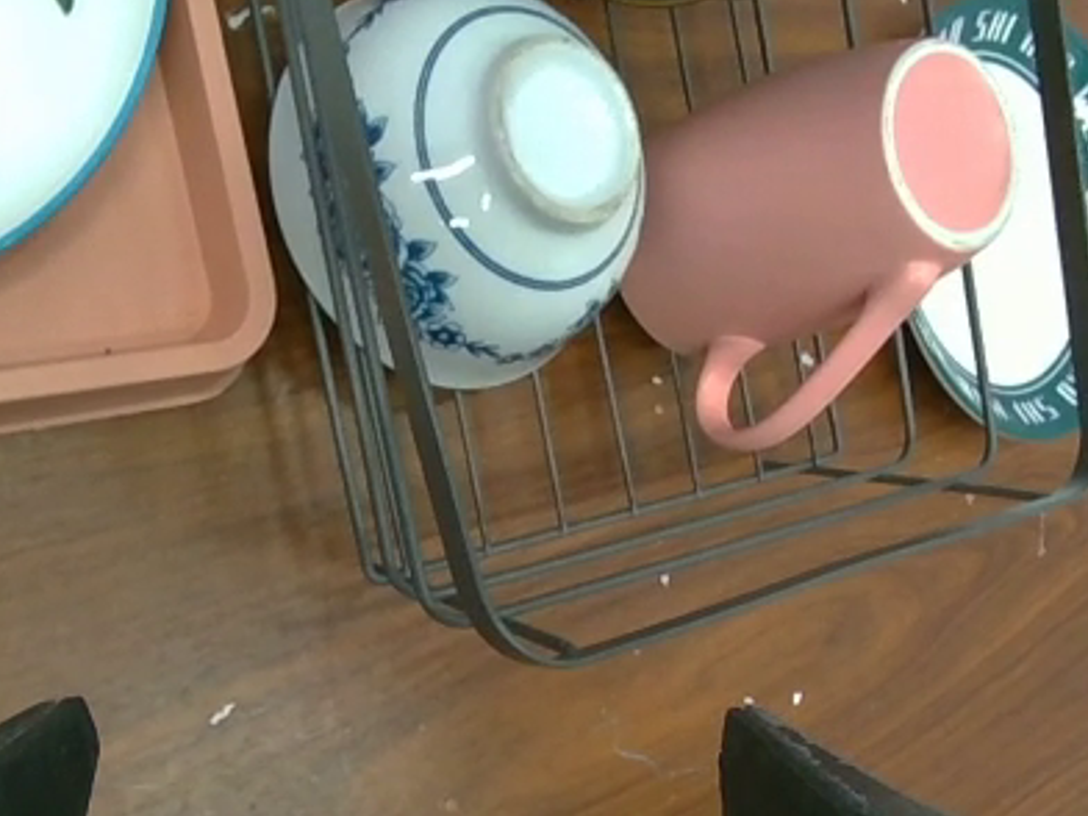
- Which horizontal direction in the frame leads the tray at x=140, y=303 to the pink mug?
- Right.
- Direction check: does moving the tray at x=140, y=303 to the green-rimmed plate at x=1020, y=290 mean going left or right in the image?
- Right.
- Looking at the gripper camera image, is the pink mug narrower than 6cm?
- Nope.
